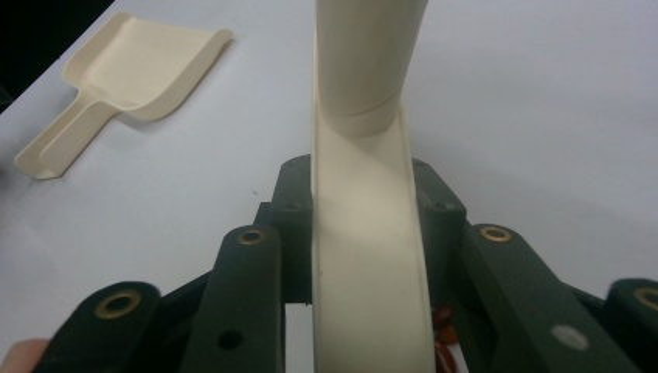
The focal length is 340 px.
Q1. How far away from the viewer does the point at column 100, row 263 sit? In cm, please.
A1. 21.7 cm

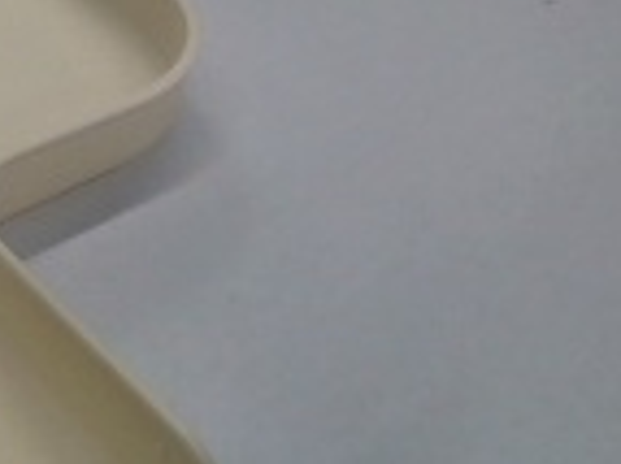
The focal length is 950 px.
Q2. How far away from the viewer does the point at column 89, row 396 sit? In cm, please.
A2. 14.5 cm

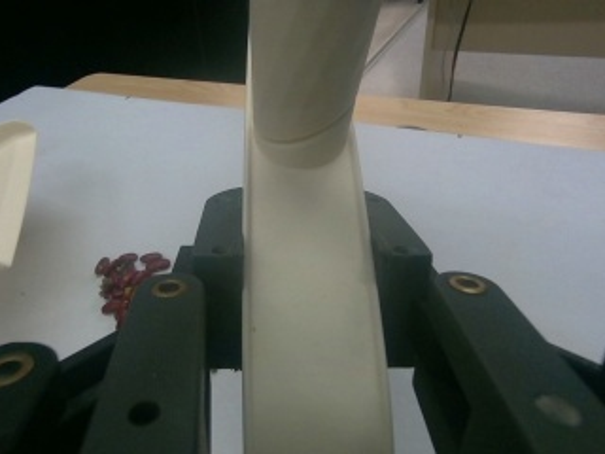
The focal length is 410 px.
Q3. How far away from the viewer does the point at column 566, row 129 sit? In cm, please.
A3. 39.3 cm

